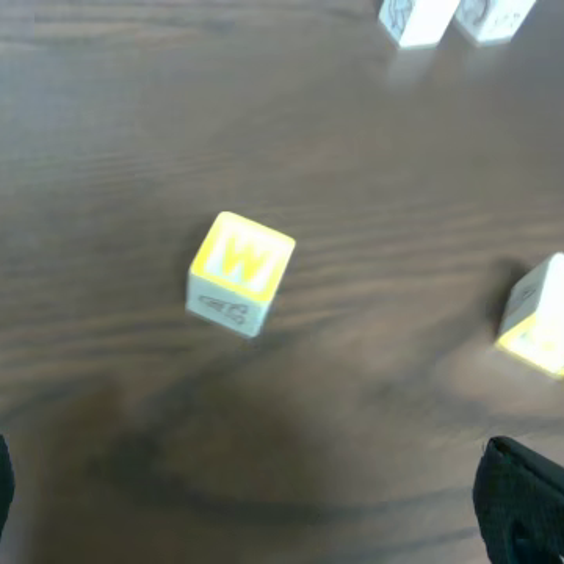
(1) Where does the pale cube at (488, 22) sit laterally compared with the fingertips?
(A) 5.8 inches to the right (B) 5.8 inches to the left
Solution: A
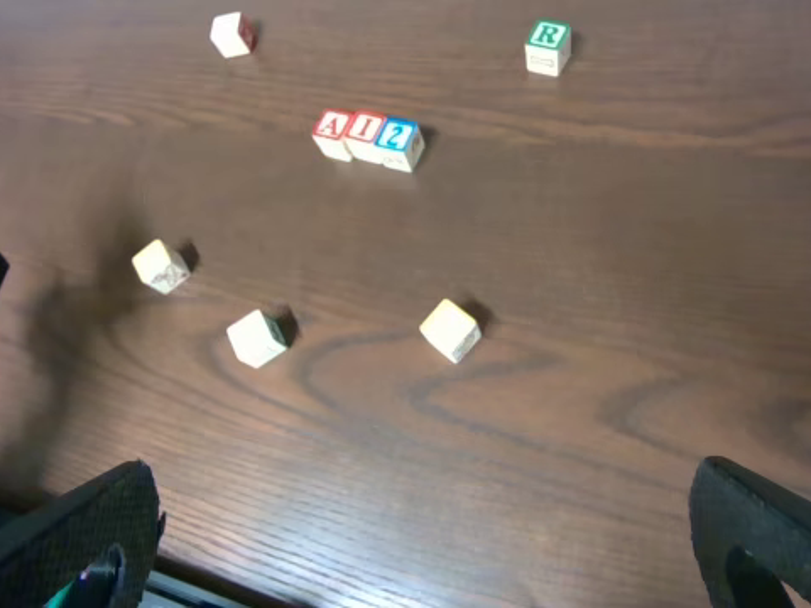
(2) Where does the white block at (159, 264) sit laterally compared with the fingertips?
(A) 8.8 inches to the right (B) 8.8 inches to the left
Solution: B
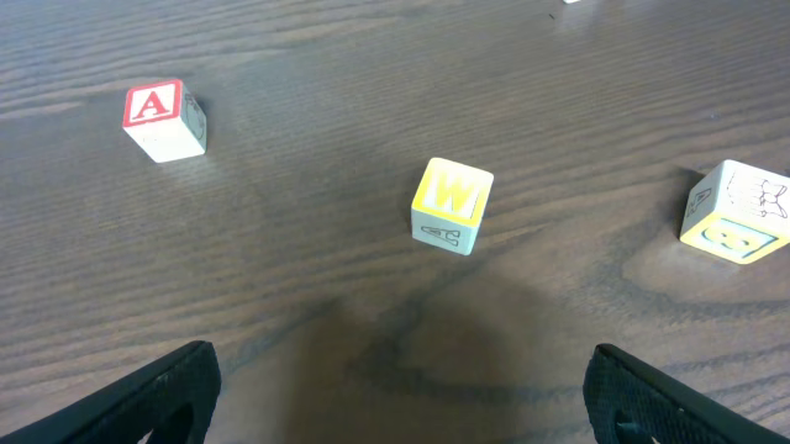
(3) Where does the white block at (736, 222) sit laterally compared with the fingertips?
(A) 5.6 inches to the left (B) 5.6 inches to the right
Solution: B
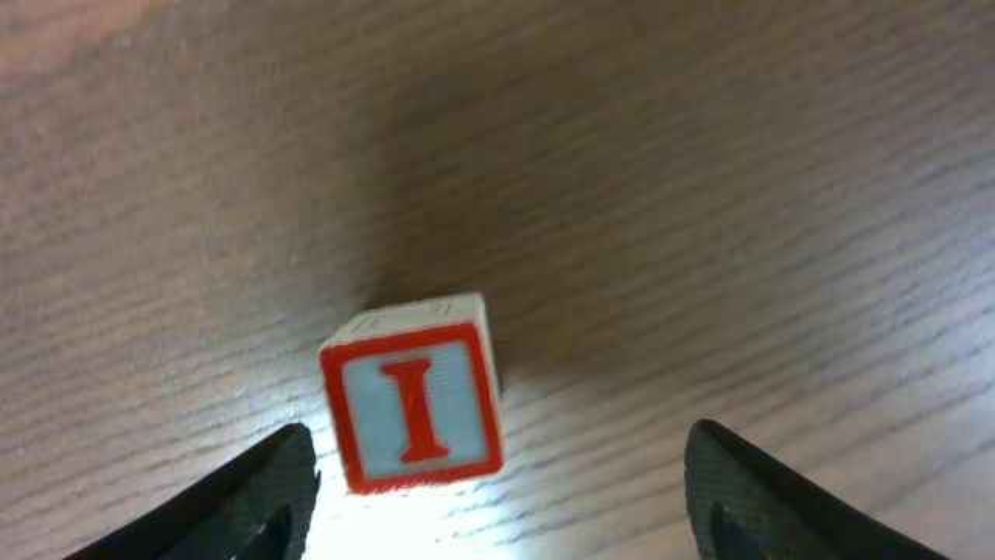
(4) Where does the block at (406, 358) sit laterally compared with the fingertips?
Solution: 0.6 inches to the left
